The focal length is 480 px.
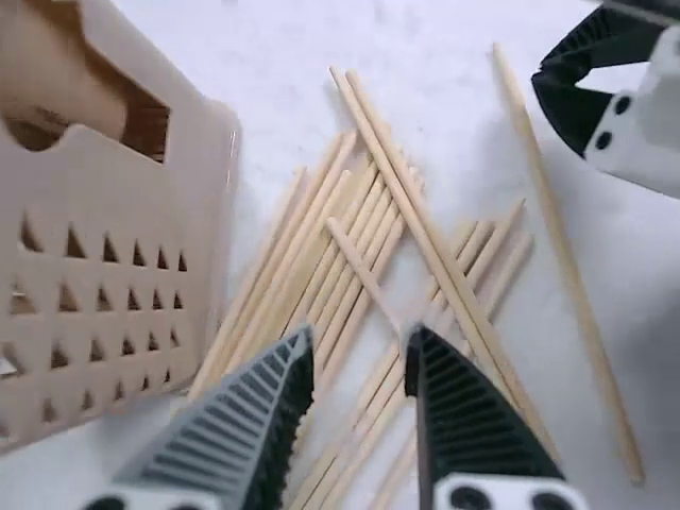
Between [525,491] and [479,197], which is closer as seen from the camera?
[525,491]

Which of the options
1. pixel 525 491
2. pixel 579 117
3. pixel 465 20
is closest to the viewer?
pixel 525 491

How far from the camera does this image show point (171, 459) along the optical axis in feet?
0.289

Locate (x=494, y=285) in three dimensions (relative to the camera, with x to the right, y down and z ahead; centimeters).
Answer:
(6.8, 1.5, 19.9)

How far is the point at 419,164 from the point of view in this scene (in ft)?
0.693

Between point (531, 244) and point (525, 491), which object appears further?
point (531, 244)

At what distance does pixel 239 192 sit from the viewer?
0.229 metres

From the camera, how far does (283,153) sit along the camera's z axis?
224 millimetres

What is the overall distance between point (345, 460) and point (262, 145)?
0.144 metres

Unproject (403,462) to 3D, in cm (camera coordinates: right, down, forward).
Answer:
(3.1, 8.9, 20.2)

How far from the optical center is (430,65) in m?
0.213

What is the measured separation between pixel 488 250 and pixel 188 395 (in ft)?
0.477

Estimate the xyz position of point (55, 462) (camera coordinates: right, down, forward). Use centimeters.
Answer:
(-13.1, 10.2, 23.2)

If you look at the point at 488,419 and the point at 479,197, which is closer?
the point at 488,419

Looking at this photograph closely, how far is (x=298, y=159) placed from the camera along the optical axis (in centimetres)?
22.3

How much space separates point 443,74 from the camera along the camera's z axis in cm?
21.1

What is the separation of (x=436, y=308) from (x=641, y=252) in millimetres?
83

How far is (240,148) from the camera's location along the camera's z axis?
0.230m

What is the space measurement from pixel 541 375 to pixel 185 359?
15.0 cm

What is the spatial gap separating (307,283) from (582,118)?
0.402ft

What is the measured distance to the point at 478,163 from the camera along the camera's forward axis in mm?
206

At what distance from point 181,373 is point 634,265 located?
0.632 feet

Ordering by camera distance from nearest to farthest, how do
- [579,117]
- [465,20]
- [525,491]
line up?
[525,491]
[579,117]
[465,20]
